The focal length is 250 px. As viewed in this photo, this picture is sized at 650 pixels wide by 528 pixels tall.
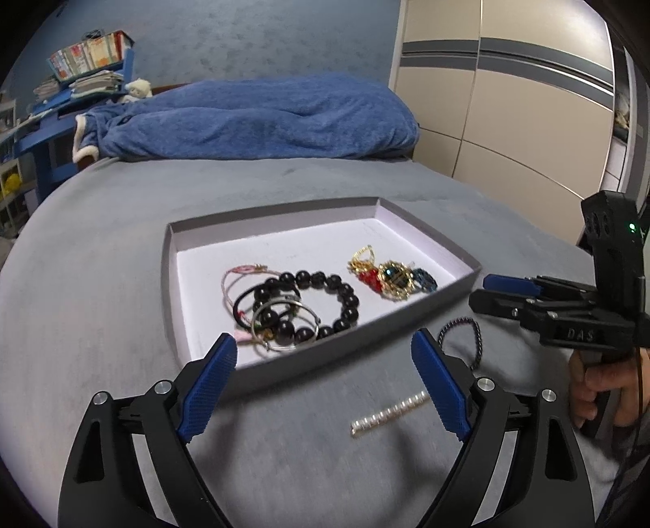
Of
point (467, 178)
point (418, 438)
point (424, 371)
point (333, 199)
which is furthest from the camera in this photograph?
point (467, 178)

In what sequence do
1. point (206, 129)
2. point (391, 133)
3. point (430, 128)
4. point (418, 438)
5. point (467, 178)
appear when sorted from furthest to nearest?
point (430, 128), point (467, 178), point (391, 133), point (206, 129), point (418, 438)

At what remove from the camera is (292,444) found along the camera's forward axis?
113mm

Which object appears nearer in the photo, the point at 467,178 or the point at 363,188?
the point at 363,188

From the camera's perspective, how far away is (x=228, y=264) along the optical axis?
0.238 meters

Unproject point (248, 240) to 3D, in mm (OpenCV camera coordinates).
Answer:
(-88, -32, 278)

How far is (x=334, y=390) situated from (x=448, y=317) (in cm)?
13.5

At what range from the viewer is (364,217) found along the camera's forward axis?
36.4 cm

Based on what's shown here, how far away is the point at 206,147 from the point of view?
70.6 cm

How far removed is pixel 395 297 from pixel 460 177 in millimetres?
1473

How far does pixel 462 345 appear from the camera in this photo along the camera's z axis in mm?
189

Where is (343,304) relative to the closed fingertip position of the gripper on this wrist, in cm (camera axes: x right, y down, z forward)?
(1.5, -0.6, 7.1)

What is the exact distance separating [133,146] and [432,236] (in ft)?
2.975

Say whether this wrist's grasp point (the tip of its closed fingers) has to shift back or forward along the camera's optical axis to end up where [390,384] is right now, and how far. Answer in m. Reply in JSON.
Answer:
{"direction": "forward", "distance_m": 0.023}

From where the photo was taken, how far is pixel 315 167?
0.650m

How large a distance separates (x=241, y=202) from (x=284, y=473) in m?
0.376

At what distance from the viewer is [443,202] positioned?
21.60 inches

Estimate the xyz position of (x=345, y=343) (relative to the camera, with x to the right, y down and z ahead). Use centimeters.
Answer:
(1.2, 4.7, 15.0)

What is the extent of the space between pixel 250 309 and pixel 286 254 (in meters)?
0.088

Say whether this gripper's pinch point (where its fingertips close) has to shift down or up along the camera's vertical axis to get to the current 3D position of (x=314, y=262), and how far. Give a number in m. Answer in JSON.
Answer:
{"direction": "up", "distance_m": 0.041}

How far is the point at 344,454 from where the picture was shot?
111 mm

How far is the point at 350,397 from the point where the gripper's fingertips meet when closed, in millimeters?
51

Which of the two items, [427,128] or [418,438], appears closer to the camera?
[418,438]

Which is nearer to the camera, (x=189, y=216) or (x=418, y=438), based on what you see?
(x=418, y=438)

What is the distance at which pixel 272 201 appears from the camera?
39.9cm

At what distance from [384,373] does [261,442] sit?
0.094 metres

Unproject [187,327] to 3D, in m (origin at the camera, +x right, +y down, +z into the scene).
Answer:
(-0.104, 0.045, 0.165)
